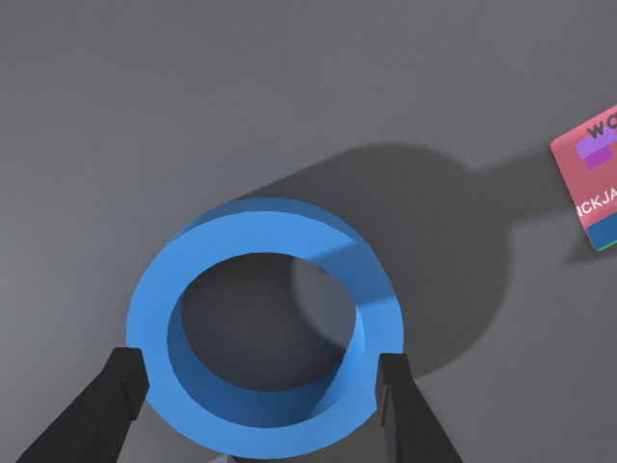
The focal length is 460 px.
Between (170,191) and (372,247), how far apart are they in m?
0.086

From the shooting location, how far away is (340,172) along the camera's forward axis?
184mm

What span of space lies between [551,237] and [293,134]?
4.61 inches

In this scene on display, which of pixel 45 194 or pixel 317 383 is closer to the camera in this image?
pixel 45 194

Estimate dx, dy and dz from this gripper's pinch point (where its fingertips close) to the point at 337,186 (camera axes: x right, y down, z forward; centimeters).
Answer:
(2.9, -6.7, 2.4)

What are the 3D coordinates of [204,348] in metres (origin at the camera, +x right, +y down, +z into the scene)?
(-0.046, 0.052, 0.204)

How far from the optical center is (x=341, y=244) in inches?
6.58

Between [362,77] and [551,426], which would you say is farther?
[551,426]

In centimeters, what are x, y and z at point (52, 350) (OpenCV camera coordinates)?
(-11.2, 5.2, 20.2)

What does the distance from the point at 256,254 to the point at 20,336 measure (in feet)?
0.358

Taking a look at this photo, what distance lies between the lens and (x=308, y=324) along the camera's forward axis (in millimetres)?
202

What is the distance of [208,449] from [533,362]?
0.157m

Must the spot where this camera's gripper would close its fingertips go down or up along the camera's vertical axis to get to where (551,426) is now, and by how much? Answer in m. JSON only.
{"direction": "down", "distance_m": 0.045}

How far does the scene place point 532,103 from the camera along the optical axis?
0.587 ft

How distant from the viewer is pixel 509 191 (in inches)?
7.42

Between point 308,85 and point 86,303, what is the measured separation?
5.10 inches

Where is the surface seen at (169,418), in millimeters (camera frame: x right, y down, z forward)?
(-56, 75, 185)

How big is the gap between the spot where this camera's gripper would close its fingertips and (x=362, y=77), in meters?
0.114

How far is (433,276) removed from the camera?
0.649 ft

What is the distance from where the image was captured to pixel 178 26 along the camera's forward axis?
16.7cm

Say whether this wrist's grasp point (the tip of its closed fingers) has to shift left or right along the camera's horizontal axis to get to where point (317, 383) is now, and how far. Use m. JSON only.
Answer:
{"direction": "right", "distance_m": 0.021}

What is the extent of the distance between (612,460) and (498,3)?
222 millimetres

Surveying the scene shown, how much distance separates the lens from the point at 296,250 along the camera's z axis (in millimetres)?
167

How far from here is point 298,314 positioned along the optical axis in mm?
201
